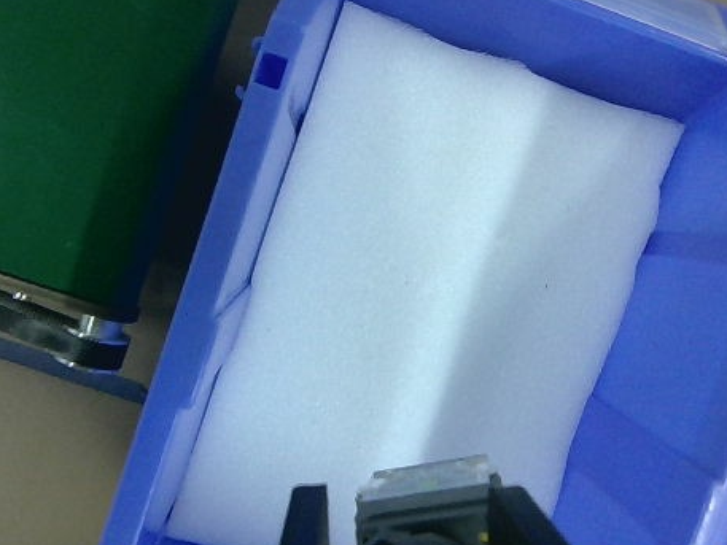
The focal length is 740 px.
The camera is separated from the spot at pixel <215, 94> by 35.6 centimeters.
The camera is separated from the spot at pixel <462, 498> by 16.5 centimeters.
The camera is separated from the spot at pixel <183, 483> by 34.4 centimeters.
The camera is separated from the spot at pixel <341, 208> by 33.8 centimeters.
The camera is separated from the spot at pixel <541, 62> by 33.7 centimeters.
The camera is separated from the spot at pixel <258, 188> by 24.0 centimeters.
